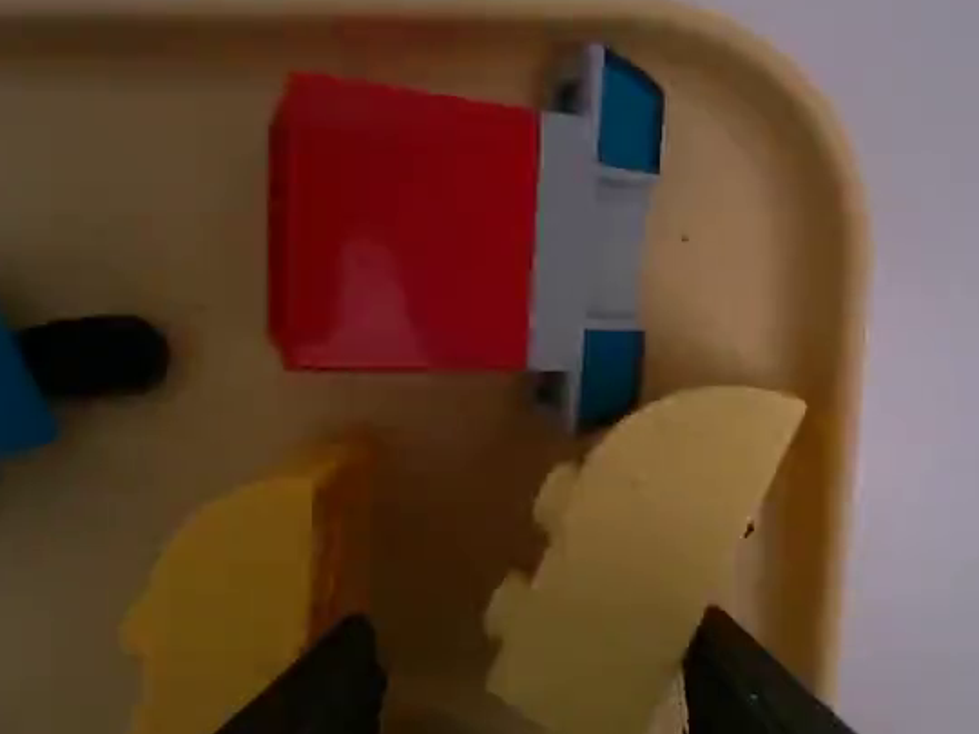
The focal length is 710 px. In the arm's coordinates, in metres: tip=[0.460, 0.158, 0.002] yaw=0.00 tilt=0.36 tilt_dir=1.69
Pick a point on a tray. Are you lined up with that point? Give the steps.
Tray: at (102, 122)
Going straight down, the gripper lands at: (534, 649)
Error right in the image: about -0.065 m
Error up in the image: about 0.074 m
Image right, in the arm's axes = (cos(yaw), sin(yaw)) = (cos(0.00), sin(0.00)) = (1.000, 0.000)
Image up, in the arm's axes = (-sin(yaw), cos(yaw)) = (0.000, 1.000)
Move = error right * image right + error up * image up = -0.065 * (1.000, 0.000) + 0.074 * (0.000, 1.000) = (-0.065, 0.074) m
Goal = tip + move = (0.460, 0.158) + (-0.065, 0.074) = (0.395, 0.232) m
Length of the move = sqrt((-0.065)^2 + 0.074^2) = 0.098 m
Lined up (within 0.02 m)? 0.098 >= 0.02, so no
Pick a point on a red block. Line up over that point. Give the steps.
Red block: at (399, 187)
Going straight down, the gripper lands at: (534, 649)
Error right in the image: about -0.015 m
Error up in the image: about 0.060 m
Image right, in the arm's axes = (cos(yaw), sin(yaw)) = (cos(0.00), sin(0.00)) = (1.000, 0.000)
Image up, in the arm's axes = (-sin(yaw), cos(yaw)) = (0.000, 1.000)
Move = error right * image right + error up * image up = -0.015 * (1.000, 0.000) + 0.060 * (0.000, 1.000) = (-0.015, 0.060) m
Goal = tip + move = (0.460, 0.158) + (-0.015, 0.060) = (0.445, 0.218) m
Length of the move = sqrt((-0.015)^2 + 0.060^2) = 0.062 m
Lined up already (within 0.02 m)? 0.062 >= 0.02, so no
